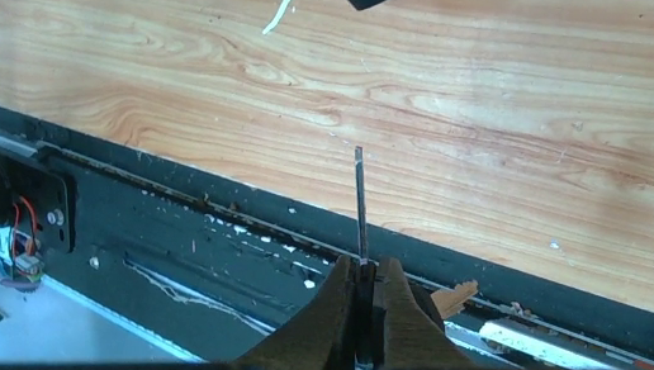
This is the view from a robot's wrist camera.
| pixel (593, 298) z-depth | 10.0 in |
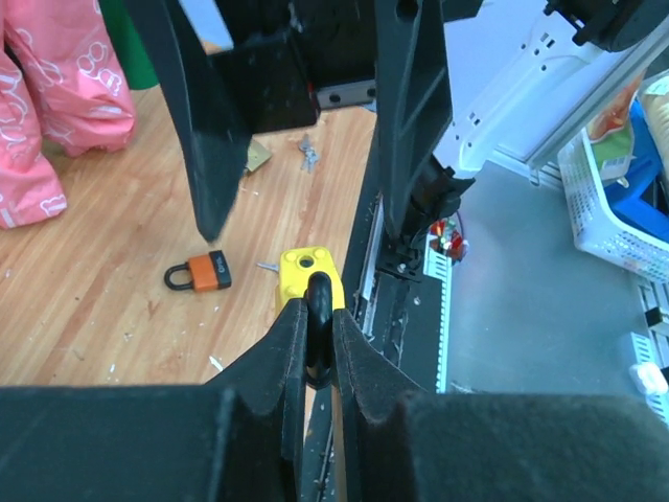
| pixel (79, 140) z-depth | 20.1 in |
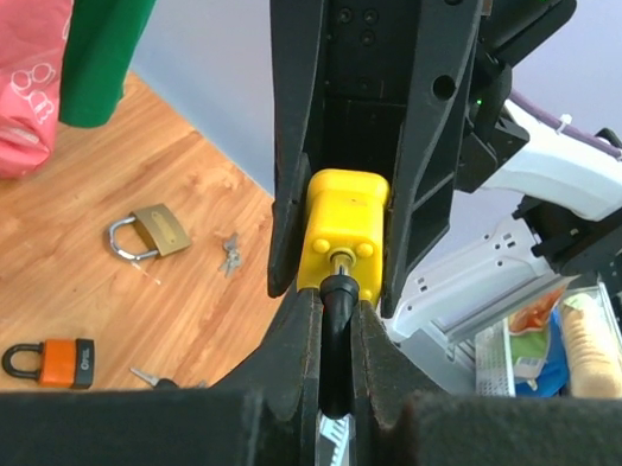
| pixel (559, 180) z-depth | 15.9 in |
